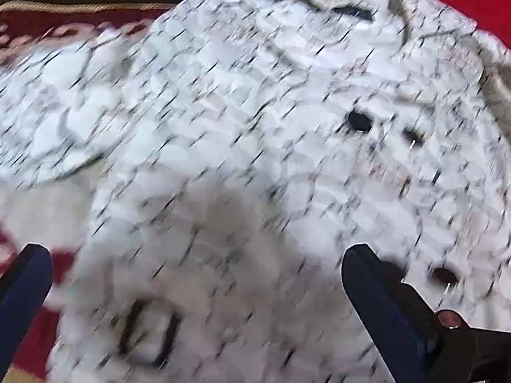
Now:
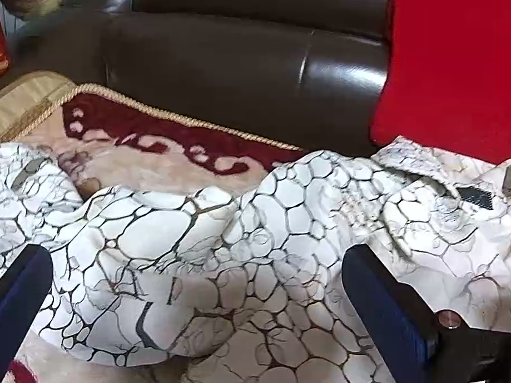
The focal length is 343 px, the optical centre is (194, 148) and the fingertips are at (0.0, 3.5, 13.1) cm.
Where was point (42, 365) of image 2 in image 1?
[4, 209]
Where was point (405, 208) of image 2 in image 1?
[276, 17]
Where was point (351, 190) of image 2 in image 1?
[223, 12]
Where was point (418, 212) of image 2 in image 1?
[290, 20]
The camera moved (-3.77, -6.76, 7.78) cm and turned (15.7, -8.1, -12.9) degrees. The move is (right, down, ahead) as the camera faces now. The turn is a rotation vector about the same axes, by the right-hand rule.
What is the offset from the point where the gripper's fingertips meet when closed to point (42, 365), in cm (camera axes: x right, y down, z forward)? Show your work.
In image 1: (4, 209)
Lens distortion: too large to triangulate
Depth by eye ≈ 19.9 cm
Right of the camera ≈ -11.3 cm
Down from the camera ≈ 16.1 cm
From the fingertips = (right, down, depth) − fingertips = (-11.3, 16.1, 19.9) − (0.0, 3.5, 13.1) = (-11.3, 12.6, 6.8) cm
Would the fingertips close on that exact spot? no
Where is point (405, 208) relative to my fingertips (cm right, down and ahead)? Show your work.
In image 1: (276, 17)
Lens distortion: too large to triangulate
Depth by eye ≈ 26.1 cm
Right of the camera ≈ 18.8 cm
Down from the camera ≈ 5.3 cm
From the fingertips = (right, down, depth) − fingertips = (18.8, 5.3, 26.1) − (0.0, 3.5, 13.1) = (18.8, 1.8, 13.0) cm
Would the fingertips close on that exact spot? no
